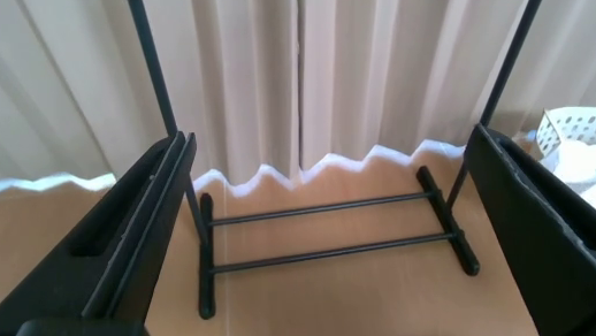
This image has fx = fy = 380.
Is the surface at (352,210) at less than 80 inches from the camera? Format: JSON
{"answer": true}
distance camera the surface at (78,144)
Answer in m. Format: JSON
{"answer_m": 1.205}
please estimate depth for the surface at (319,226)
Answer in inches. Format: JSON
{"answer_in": 47.3}
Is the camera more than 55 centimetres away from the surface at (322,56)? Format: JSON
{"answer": true}
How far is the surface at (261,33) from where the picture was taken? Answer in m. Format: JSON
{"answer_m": 0.980}
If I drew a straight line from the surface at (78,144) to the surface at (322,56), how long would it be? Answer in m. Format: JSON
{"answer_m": 0.814}
